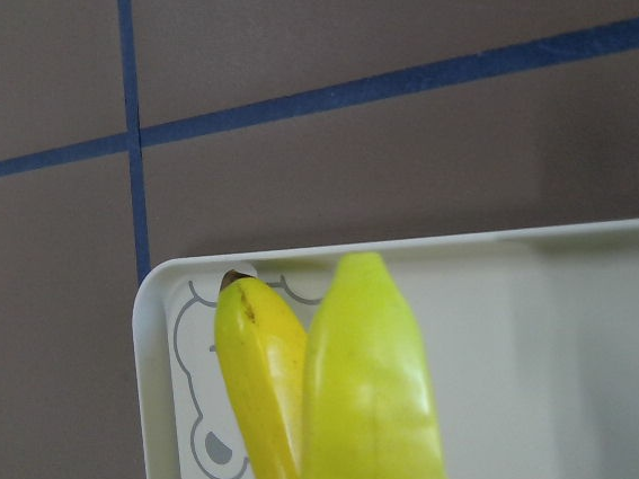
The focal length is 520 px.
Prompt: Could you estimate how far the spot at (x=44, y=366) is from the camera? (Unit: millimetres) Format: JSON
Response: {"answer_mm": 327}

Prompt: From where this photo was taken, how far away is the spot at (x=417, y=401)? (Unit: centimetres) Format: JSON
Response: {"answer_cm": 11.6}

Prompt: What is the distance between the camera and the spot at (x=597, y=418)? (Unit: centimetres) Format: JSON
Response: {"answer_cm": 17.2}

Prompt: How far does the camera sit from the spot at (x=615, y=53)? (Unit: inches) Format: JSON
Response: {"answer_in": 6.6}

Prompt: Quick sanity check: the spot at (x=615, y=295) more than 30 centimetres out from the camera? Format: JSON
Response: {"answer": false}

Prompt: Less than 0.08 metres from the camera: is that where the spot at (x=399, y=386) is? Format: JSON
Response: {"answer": false}

